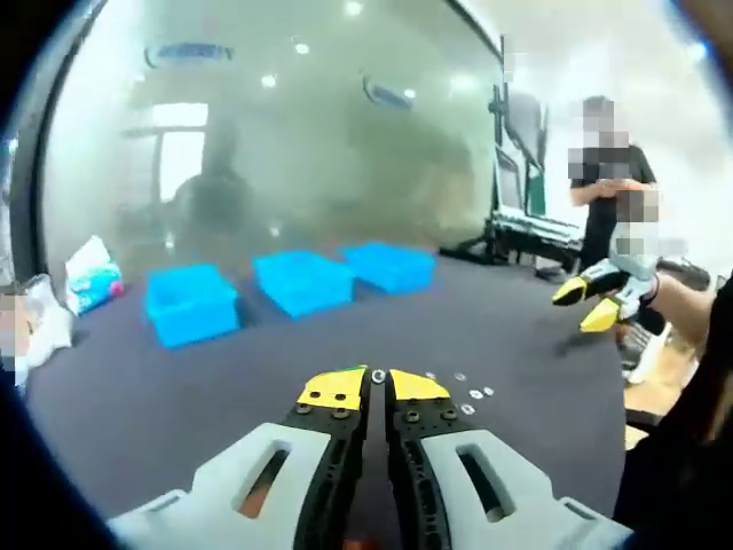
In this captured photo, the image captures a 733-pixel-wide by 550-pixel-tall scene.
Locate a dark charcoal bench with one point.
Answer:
(162, 390)

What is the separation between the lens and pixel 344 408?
0.235 ft

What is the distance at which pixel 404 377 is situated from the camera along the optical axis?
0.092 metres

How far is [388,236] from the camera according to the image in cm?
83.0

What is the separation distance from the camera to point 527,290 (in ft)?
1.561

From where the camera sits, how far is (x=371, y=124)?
662mm

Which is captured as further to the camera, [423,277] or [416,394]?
[423,277]

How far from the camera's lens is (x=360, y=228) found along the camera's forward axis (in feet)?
2.420

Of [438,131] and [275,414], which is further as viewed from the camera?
[438,131]

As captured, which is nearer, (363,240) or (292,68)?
(292,68)

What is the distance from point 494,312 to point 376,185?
53.1 cm

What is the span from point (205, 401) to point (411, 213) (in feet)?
2.763

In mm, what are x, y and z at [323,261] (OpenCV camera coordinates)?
(-92, -8, 435)

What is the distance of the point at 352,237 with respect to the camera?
725mm

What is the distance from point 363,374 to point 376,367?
0.490 ft

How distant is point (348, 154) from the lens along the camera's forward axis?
0.641 metres

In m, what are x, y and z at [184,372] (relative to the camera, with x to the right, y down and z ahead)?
(-0.193, 0.109, 0.174)

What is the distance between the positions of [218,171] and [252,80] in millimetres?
237
